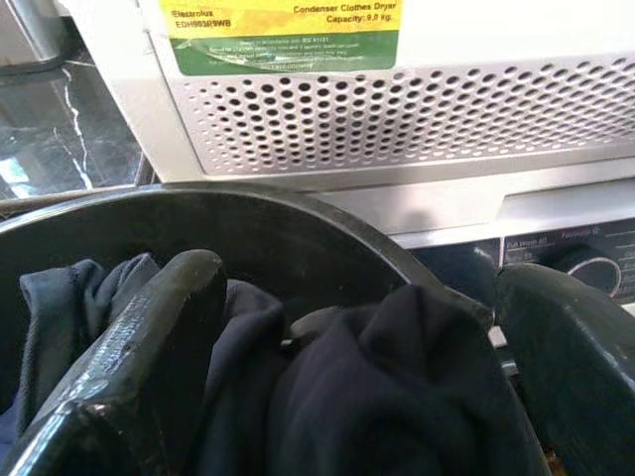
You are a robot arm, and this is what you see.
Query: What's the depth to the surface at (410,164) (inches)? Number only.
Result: 8.9
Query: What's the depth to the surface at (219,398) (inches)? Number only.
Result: 4.9
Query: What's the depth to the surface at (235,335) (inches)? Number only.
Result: 5.6
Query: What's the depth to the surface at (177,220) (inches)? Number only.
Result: 8.7
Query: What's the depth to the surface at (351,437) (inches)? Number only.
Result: 3.9
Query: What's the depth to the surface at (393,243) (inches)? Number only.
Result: 6.9
